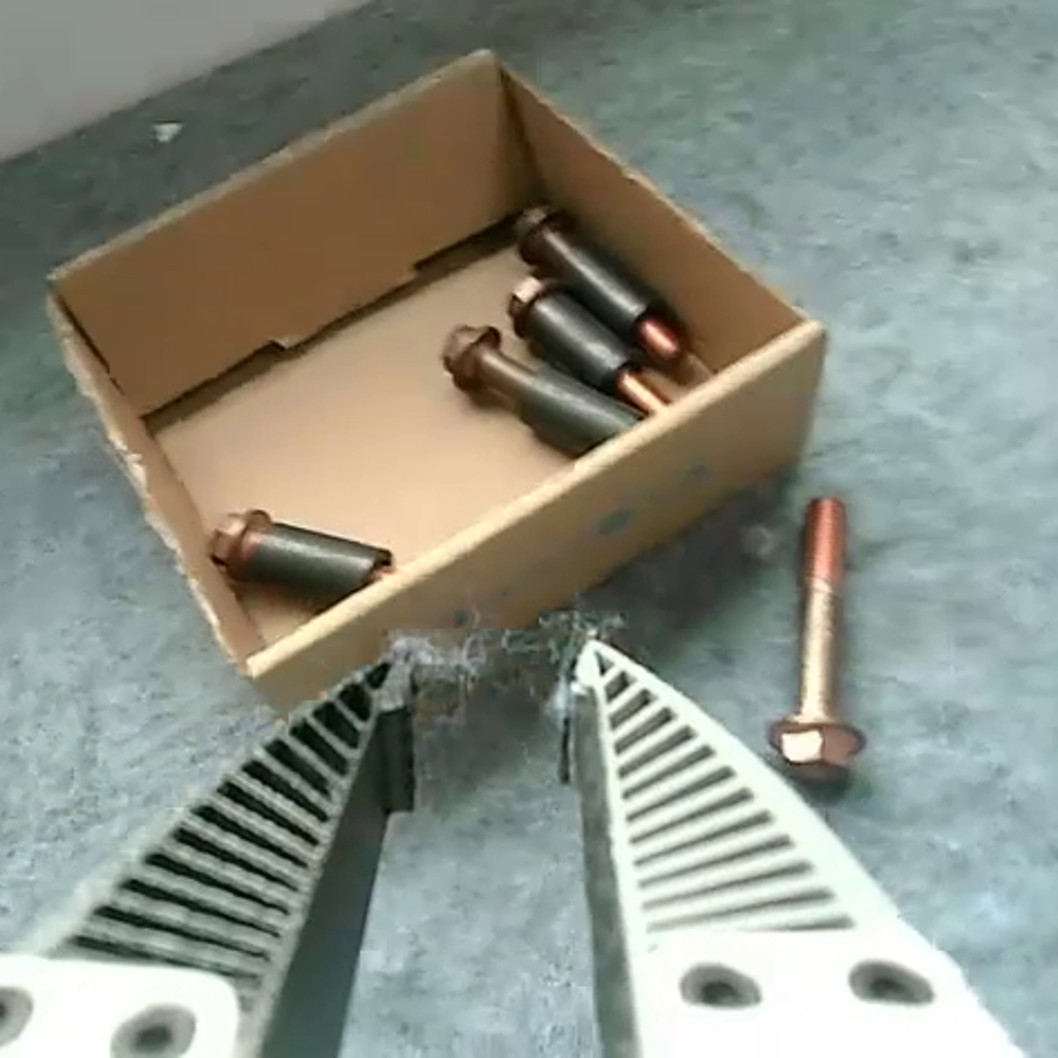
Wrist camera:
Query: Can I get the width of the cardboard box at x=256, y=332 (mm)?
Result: Roughly 155 millimetres.
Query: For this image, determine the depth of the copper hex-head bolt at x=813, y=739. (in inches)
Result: I'd say 8.5 inches.
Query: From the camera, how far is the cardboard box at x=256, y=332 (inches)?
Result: It's 12.4 inches away.
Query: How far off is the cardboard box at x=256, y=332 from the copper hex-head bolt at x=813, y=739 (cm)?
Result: Close to 20.1 centimetres.
